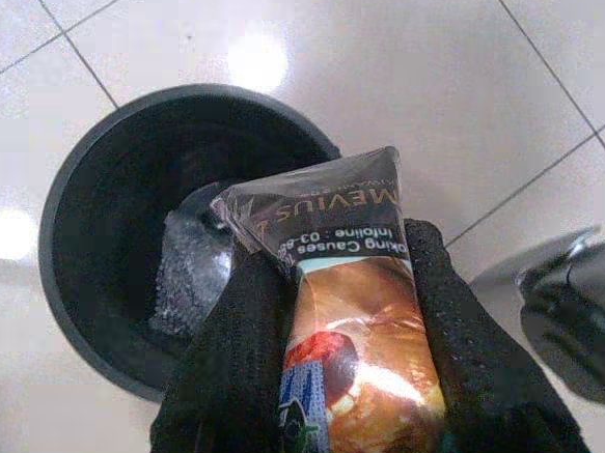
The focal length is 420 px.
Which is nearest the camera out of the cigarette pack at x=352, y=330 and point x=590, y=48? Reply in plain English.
the cigarette pack at x=352, y=330
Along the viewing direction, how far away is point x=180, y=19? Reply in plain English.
578 mm.
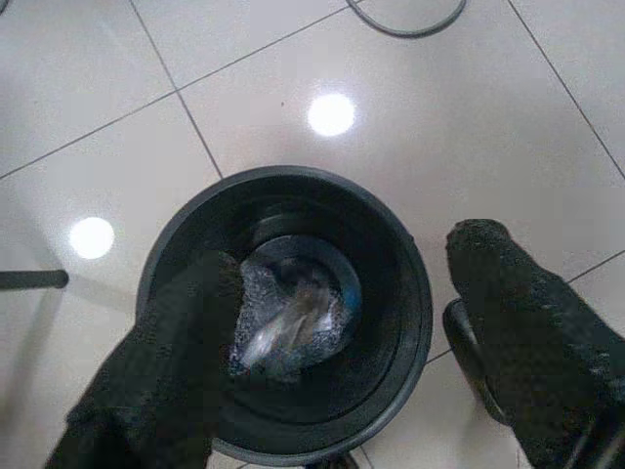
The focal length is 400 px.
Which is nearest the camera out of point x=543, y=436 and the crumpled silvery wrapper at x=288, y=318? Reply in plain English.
point x=543, y=436
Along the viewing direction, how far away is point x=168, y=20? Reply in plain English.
628 mm.
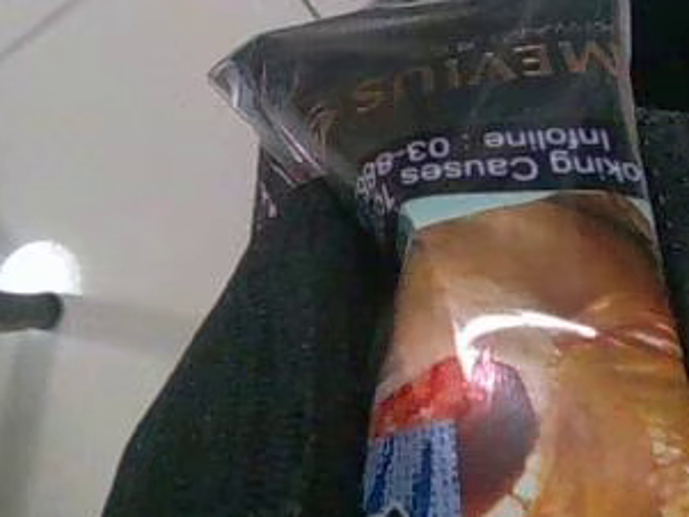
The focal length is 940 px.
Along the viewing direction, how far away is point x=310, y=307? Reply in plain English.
72 mm.
